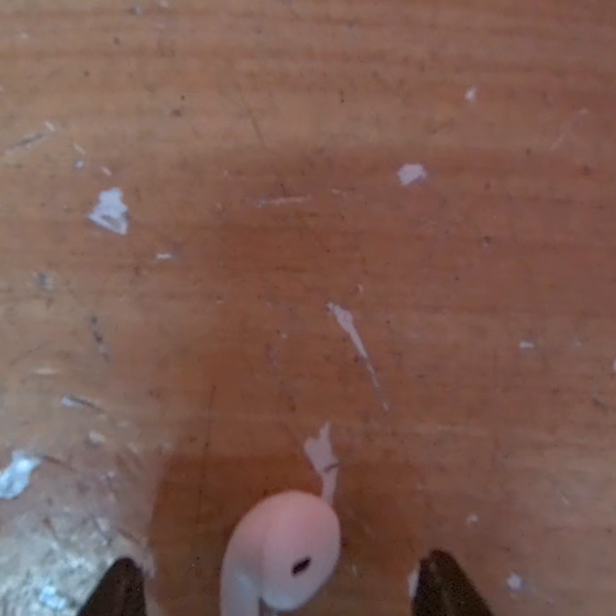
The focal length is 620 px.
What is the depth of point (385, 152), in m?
0.104
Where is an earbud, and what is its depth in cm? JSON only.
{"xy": [283, 552], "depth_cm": 9.9}
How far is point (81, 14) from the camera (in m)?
0.102
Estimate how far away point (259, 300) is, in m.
0.104
